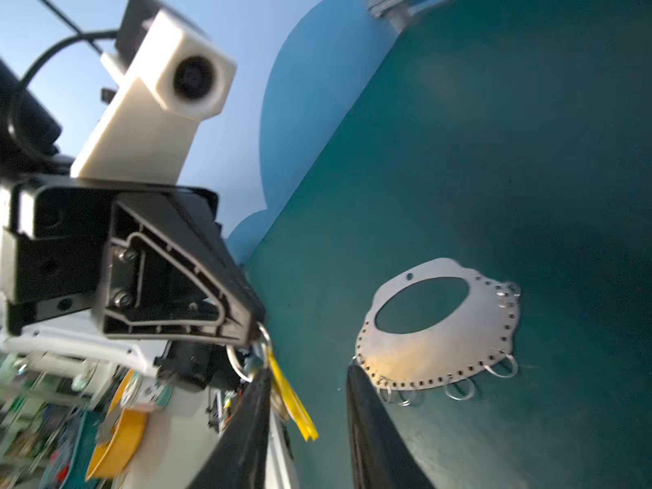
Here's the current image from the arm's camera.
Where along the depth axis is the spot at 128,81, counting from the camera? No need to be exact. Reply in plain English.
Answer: The distance from the camera to the spot at 128,81 is 0.10 metres.
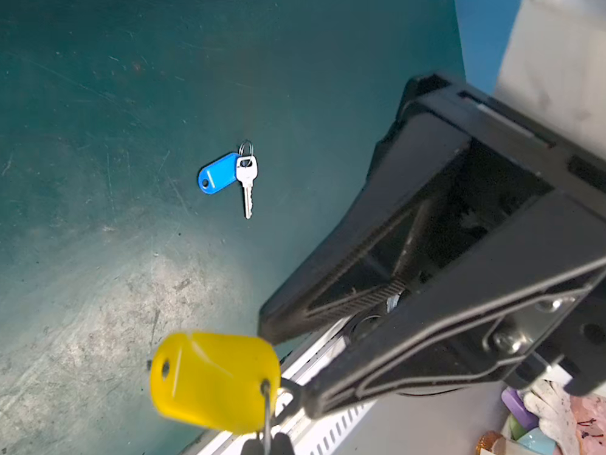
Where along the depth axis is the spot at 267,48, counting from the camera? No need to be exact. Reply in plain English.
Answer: The distance from the camera to the spot at 267,48 is 0.37 metres.
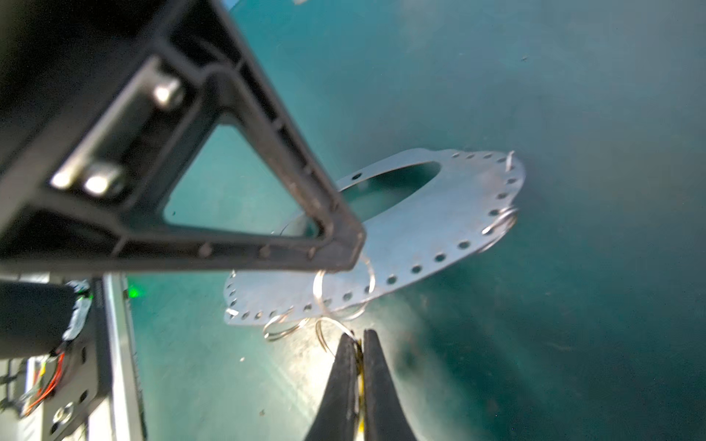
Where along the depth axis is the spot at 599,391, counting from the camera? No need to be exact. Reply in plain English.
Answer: The distance from the camera to the spot at 599,391 is 0.11 metres.
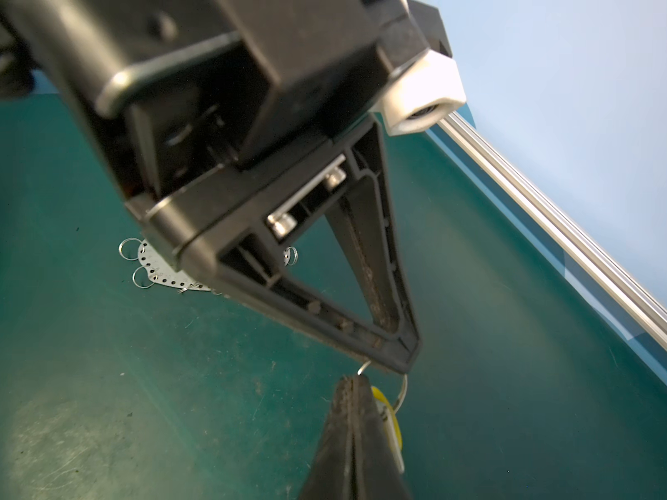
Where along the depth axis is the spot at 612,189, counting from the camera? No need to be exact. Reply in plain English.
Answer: The distance from the camera to the spot at 612,189 is 0.40 metres.
